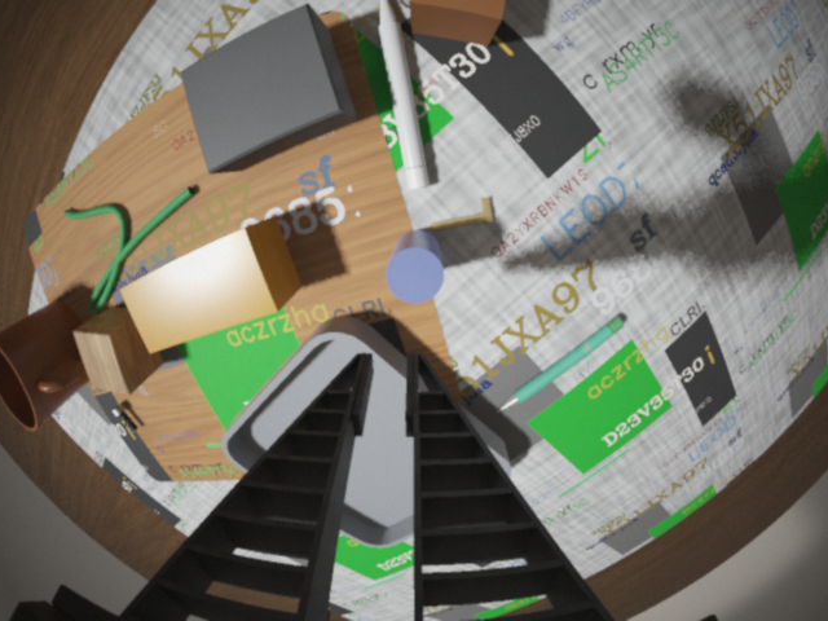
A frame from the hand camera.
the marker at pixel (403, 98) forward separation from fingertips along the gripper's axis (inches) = 2.9
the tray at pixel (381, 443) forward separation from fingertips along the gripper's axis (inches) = 3.2
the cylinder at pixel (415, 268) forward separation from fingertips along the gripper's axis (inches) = 1.5
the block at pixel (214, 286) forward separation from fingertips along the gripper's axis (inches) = 1.8
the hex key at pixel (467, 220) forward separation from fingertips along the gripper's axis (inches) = 3.2
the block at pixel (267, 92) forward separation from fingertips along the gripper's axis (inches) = 1.9
